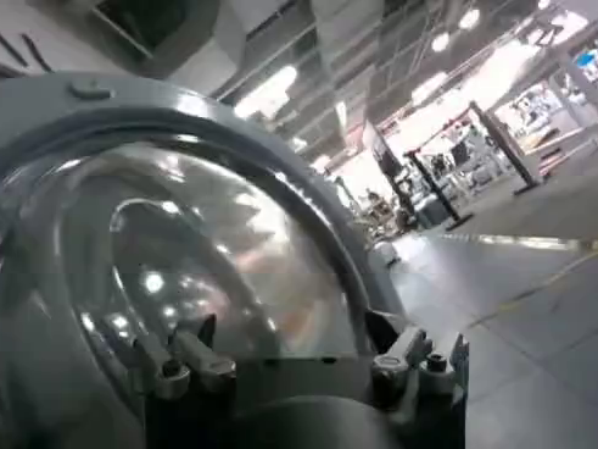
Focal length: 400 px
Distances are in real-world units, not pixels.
A straight line from the spot at pixel (x=165, y=62) to the spot at pixel (x=230, y=38) would be 0.99m long.
Comparing the spot at pixel (x=165, y=62) with the spot at pixel (x=319, y=22), the object at greater depth is the spot at pixel (x=319, y=22).
The camera's distance to the spot at pixel (x=196, y=51) comes out to 4.91m.
In camera coordinates, the spot at pixel (x=230, y=38) has a depth of 5.40m.
Measured point to point, the spot at pixel (x=204, y=21) and the spot at pixel (x=196, y=51) are 0.37m apart.
A straight line from the spot at pixel (x=275, y=59) to the spot at pixel (x=319, y=22) would be 1.04m long.
Comparing the spot at pixel (x=275, y=59) and the spot at pixel (x=204, y=21), the smaller distance from the camera belongs to the spot at pixel (x=204, y=21).
